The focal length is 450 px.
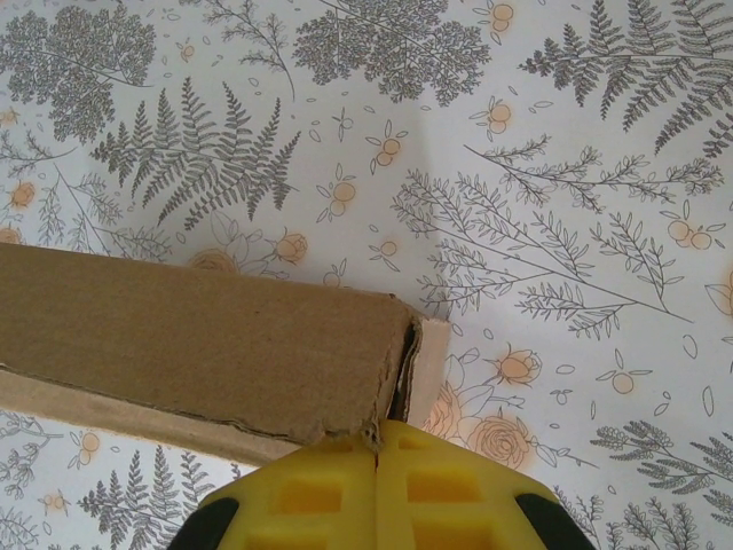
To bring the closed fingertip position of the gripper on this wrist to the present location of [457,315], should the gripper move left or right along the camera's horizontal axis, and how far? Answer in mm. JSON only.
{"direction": "right", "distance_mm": 44}

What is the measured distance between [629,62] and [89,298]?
261 millimetres

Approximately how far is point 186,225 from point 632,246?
255mm

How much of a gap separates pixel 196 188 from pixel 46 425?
0.610 feet

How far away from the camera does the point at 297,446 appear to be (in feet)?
0.26

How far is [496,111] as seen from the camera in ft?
0.79

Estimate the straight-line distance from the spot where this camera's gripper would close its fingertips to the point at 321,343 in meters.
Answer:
0.02

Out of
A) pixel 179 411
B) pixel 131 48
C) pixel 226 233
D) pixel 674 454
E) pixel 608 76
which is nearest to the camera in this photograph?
pixel 179 411

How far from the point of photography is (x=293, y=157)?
270 millimetres

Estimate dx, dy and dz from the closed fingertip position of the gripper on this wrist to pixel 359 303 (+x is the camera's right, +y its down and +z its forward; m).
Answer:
(-0.004, -0.029, 0.011)

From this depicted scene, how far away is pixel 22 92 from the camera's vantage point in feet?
1.11

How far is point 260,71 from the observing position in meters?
0.28

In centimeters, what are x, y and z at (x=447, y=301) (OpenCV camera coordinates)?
(4.1, 1.4, 23.5)

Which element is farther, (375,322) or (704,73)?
(704,73)

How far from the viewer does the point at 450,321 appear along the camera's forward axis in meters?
0.23

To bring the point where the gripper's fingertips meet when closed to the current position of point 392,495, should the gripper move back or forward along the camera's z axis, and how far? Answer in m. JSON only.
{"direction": "back", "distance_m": 0.030}

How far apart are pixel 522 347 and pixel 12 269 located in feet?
0.68

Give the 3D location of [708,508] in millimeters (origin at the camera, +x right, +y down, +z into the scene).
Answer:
(148, 102, 194)

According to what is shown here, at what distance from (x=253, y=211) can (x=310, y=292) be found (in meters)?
0.18

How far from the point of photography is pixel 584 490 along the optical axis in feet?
0.68

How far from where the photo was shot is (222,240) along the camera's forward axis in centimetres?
27.5

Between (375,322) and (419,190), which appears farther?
(419,190)

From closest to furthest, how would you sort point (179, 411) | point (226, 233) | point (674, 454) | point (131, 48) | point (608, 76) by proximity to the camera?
point (179, 411), point (674, 454), point (608, 76), point (226, 233), point (131, 48)

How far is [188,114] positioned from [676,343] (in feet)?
1.02

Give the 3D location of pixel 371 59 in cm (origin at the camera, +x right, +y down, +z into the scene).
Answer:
(0.1, -12.8, 26.5)

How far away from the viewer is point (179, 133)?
11.61 inches
